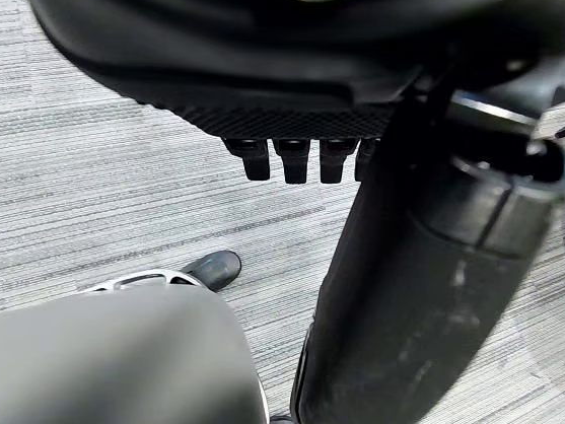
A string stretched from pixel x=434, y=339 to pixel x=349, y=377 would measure 0.8 inches.
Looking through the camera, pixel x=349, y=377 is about 2.4 inches away.
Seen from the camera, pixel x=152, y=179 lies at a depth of 24.2 inches.
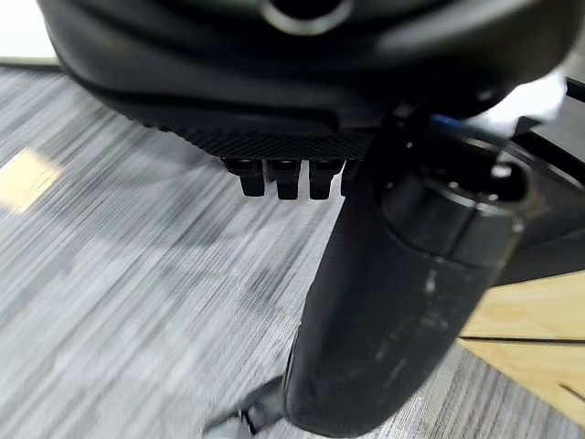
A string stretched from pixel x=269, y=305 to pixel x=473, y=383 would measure 18.7 inches.
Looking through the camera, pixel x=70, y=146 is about 26.0 inches away.
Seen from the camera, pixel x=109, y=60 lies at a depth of 1.8 inches.
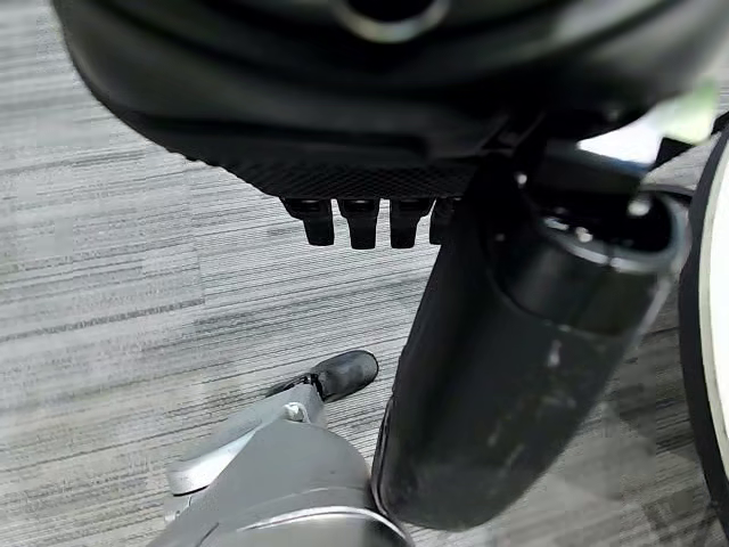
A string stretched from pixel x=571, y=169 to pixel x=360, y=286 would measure 22.8 inches.
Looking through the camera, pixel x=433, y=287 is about 2.5 inches away.
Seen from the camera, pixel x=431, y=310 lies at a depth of 2.5 inches.
